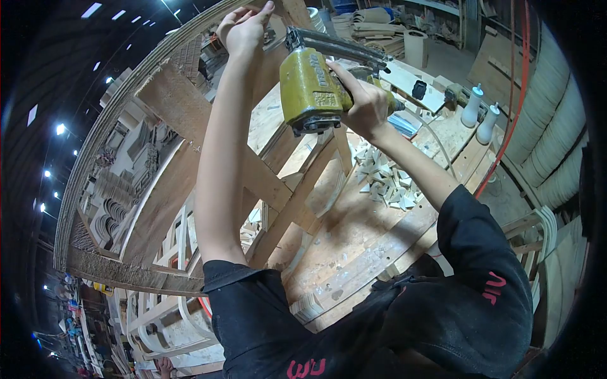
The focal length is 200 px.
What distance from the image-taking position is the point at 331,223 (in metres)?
0.641

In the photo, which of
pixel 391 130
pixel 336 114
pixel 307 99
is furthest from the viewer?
pixel 391 130

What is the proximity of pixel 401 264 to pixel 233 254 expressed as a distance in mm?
511

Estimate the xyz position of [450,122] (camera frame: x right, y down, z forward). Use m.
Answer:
(0.601, -0.272, 0.550)

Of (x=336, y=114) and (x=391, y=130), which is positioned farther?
(x=391, y=130)

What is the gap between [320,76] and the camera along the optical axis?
19.6cm

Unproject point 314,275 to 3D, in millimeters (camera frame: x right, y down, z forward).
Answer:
(56, 272, 589)

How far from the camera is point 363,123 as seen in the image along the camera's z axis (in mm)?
257

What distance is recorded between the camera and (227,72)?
168mm

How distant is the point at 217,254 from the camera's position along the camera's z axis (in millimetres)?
206

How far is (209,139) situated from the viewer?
0.614ft

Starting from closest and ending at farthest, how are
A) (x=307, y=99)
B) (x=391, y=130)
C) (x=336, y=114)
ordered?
1. (x=307, y=99)
2. (x=336, y=114)
3. (x=391, y=130)

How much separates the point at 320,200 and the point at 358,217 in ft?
0.485

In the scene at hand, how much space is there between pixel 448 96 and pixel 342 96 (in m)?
0.718

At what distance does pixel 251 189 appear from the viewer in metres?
0.316

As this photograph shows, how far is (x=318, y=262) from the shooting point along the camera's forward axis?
60.3 cm

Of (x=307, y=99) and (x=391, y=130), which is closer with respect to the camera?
(x=307, y=99)

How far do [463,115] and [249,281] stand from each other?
85.5 centimetres

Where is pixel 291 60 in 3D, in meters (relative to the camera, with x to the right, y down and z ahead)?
(-0.008, -0.157, 0.194)

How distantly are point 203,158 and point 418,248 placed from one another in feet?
2.012

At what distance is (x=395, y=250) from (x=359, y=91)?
1.484 feet

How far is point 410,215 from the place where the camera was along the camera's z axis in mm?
513
